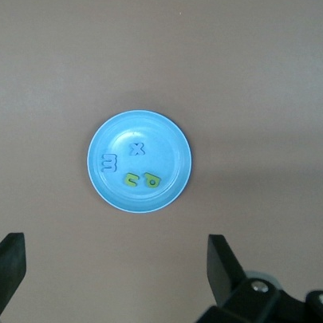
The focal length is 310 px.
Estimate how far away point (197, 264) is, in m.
0.629
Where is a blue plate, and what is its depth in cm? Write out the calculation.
Position in the image: (175, 140)
Edge pixels: (87, 162), (191, 162)
Span in pixels = 191 - 87 = 104 px
Physical span ≈ 20.2 cm
Depth = focal length × physical span / span in pixels = 310 × 20.2 / 104 = 60.2 cm
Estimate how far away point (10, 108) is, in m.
0.619
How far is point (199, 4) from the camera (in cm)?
59.4
